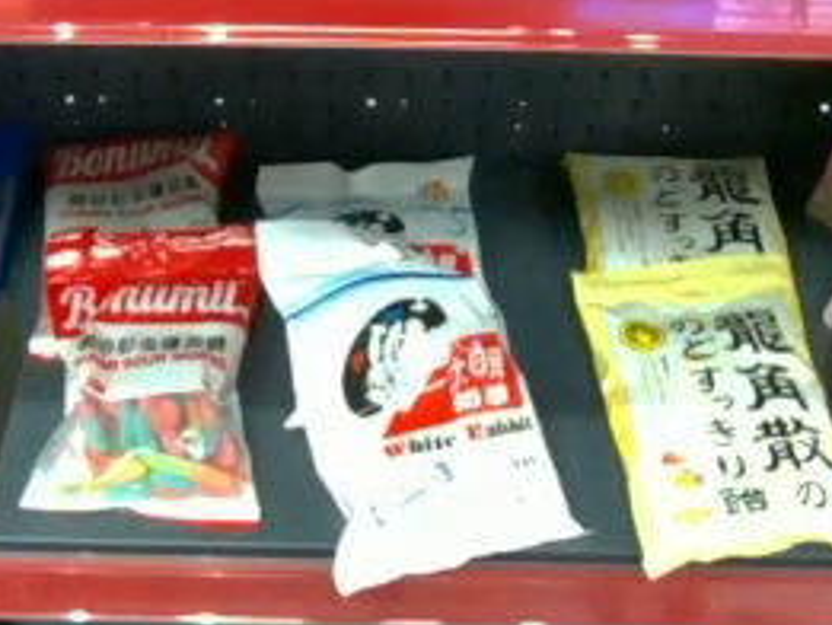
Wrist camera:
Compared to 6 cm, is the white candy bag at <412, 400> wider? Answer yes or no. yes
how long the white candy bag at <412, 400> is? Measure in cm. 17.5 cm
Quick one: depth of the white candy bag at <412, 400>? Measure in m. 0.557 m
